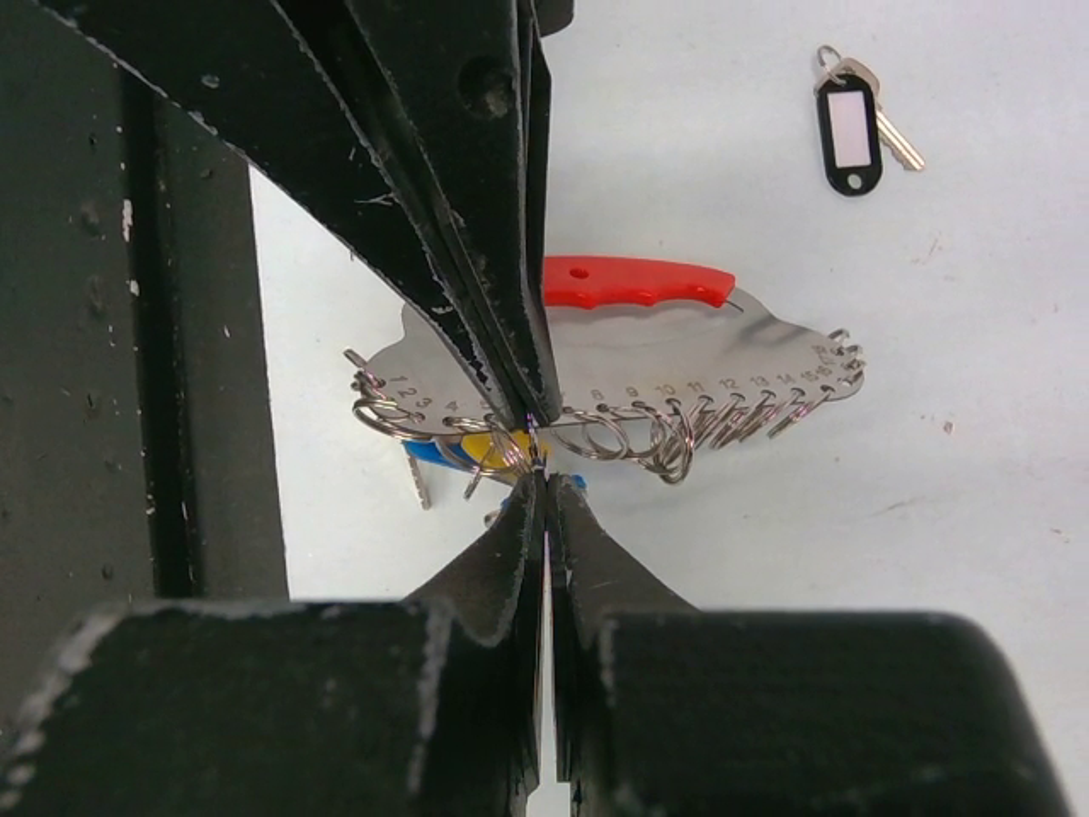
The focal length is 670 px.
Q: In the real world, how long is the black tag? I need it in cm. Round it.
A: 5
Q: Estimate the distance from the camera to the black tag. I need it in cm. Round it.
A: 26
